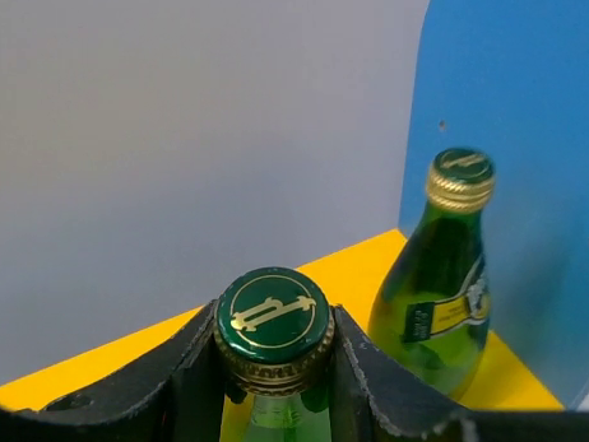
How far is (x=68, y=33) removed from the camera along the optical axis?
0.351 m

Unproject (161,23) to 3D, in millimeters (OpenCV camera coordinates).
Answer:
(-96, -143, 371)

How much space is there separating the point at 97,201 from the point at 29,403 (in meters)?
0.173

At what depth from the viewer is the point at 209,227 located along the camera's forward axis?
0.501m

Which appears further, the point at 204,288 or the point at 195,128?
the point at 204,288

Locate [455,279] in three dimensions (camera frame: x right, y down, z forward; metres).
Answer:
(0.075, 0.028, 0.231)

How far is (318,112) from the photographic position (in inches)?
18.62

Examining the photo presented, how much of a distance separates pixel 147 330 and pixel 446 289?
0.242 metres

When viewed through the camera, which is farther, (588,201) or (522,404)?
(522,404)

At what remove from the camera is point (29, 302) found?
46.8cm

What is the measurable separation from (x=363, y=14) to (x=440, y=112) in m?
0.145

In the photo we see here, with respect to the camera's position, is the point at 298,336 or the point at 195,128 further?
the point at 195,128

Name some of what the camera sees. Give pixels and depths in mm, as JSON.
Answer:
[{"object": "standing green bottle", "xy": [436, 292], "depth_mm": 235}]

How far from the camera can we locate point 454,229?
0.716 ft

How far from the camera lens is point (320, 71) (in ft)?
1.468

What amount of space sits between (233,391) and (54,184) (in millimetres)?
338

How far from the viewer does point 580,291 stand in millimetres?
274

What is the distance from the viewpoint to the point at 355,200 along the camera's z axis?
560 mm
